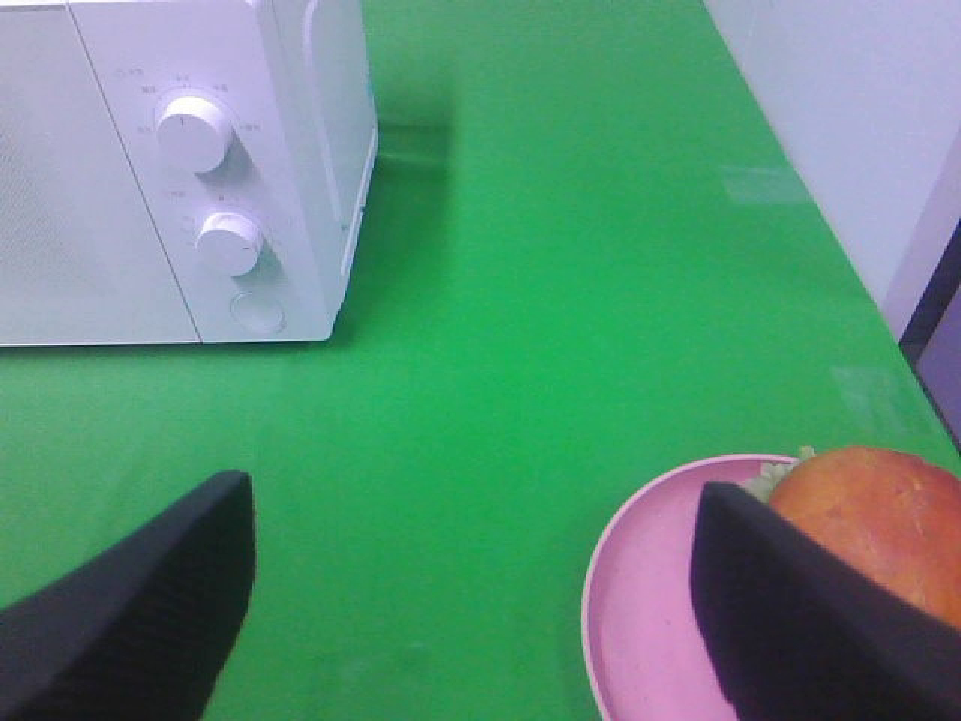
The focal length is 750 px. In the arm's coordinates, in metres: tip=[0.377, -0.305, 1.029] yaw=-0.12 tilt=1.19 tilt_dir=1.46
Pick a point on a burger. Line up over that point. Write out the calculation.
Burger: at (886, 518)
Going straight down, the gripper lands: below the image
Offset right in the image ≈ 0.169 m
Offset up in the image ≈ 0.108 m
Image right, in the arm's axes = (cos(yaw), sin(yaw)) = (cos(-0.12), sin(-0.12)) = (0.993, -0.120)
Image up, in the arm's axes = (-sin(yaw), cos(yaw)) = (0.120, 0.993)
Move = offset right · image right + offset up · image up = 0.169 · (0.993, -0.120) + 0.108 · (0.120, 0.993) = (0.181, 0.087) m
New position = tip + move = (0.377, -0.305) + (0.181, 0.087) = (0.558, -0.218) m
Length of the move = √(0.181² + 0.087²) = 0.201 m
Lined up already (within 0.02 m)? 0.201 ≥ 0.02, so no
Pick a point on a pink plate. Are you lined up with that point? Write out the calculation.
Pink plate: at (646, 603)
Going straight down, the gripper lands: below the image
Offset right in the image ≈ 0.088 m
Offset up in the image ≈ 0.124 m
Image right, in the arm's axes = (cos(yaw), sin(yaw)) = (cos(-0.12), sin(-0.12)) = (0.993, -0.120)
Image up, in the arm's axes = (-sin(yaw), cos(yaw)) = (0.120, 0.993)
Move = offset right · image right + offset up · image up = 0.088 · (0.993, -0.120) + 0.124 · (0.120, 0.993) = (0.102, 0.113) m
New position = tip + move = (0.377, -0.305) + (0.102, 0.113) = (0.479, -0.192) m
Length of the move = √(0.102² + 0.113²) = 0.152 m
Lined up (within 0.02 m)? 0.152 ≥ 0.02, so no
